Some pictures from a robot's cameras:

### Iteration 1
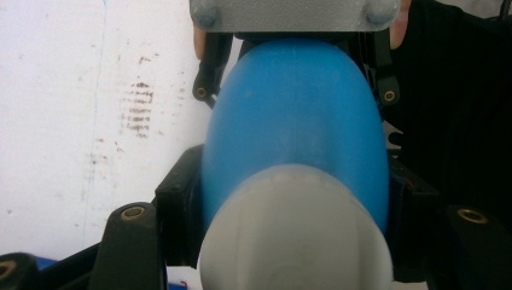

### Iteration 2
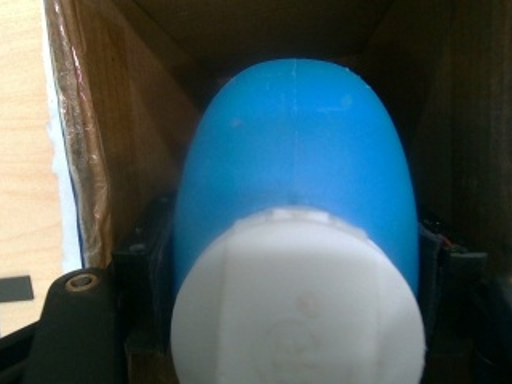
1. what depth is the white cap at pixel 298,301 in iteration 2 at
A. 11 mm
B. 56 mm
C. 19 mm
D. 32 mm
B
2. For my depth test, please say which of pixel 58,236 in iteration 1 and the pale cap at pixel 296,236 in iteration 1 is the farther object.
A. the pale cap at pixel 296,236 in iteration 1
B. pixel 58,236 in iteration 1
B
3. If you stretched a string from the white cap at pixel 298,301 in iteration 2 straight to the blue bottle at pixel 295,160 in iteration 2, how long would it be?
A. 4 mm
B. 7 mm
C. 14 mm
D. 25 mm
D
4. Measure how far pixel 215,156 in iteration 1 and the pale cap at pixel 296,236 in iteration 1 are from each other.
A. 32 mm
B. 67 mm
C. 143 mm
A
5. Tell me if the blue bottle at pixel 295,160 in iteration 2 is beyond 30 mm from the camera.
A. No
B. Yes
B
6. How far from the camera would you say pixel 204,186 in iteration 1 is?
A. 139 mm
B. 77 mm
B
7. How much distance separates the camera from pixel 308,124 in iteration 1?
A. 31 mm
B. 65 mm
B
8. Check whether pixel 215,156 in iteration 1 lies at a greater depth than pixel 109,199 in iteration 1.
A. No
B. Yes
A
